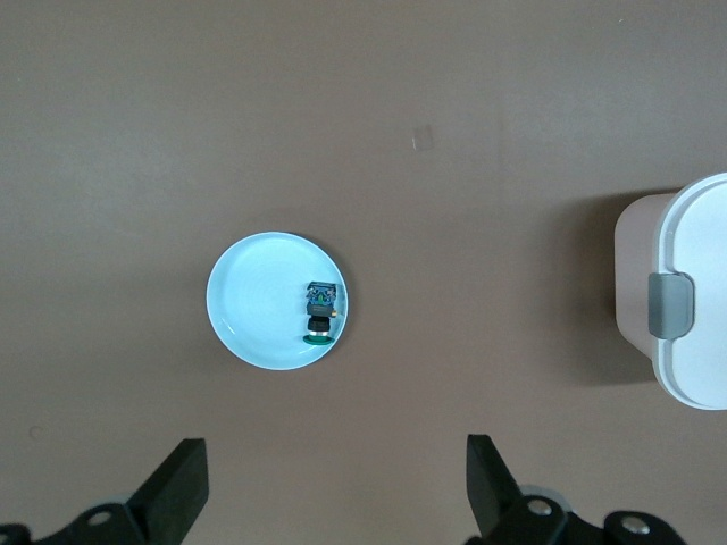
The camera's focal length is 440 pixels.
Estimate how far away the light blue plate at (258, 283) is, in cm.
57.5
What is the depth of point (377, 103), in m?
0.535
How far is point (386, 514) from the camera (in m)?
0.646
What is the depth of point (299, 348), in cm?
59.6
